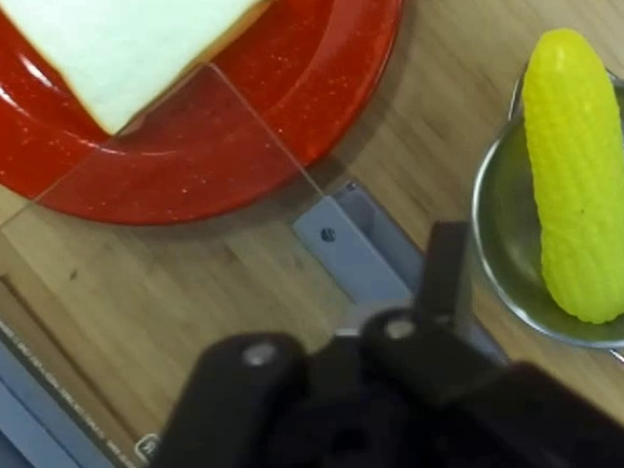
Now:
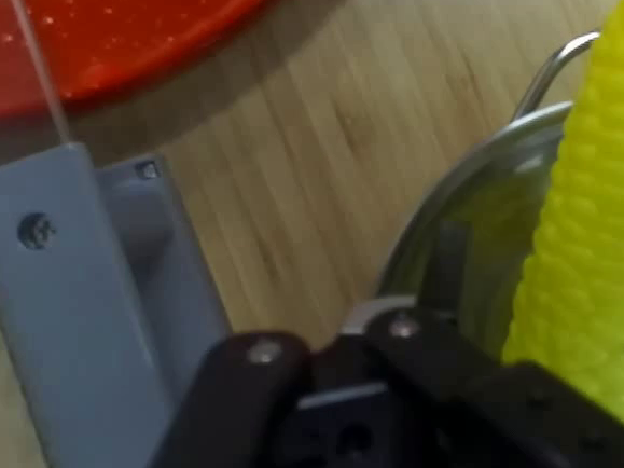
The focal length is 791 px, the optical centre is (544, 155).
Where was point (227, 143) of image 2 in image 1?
[380, 155]
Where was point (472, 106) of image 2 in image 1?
[493, 95]
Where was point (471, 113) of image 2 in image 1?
[494, 99]
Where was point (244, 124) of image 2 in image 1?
[384, 143]
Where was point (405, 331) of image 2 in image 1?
on the gripper
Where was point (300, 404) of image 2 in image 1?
on the gripper
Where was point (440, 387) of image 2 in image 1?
on the gripper
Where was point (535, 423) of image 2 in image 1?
on the gripper
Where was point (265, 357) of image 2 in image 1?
on the gripper
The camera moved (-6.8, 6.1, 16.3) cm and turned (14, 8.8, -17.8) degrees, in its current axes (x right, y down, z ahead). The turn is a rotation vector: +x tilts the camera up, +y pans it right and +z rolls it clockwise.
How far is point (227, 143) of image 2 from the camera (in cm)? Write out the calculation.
Match in image 1: (380, 155)
Lens distortion: small
Without the rotation = (380, 155) rotated by (-14, -8.8, 17.8) degrees = (222, 279)
Shift in y = 279 - 143 = 136 px
Pixels from centre = 279 - 155 = 124 px
Depth = (focal length * move down - pixels from centre * move ahead) / shift = (791 * 6.1 - 124 * 16.3) / 136 = (4825.1 - 2021.2) / 136 = 2803.9 / 136 = 20.6 cm
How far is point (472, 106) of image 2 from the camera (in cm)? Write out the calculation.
Match in image 1: (493, 95)
Lens distortion: small
Without the rotation = (493, 95) rotated by (-14, -8.8, 17.8) degrees = (360, 255)
Shift in y = 255 - 106 = 149 px
Pixels from centre = 255 - 155 = 100 px
Depth = (focal length * move down - pixels from centre * move ahead) / shift = (791 * 6.1 - 100 * 16.3) / 149 = (4825.1 - 1630) / 149 = 3195.1 / 149 = 21.4 cm
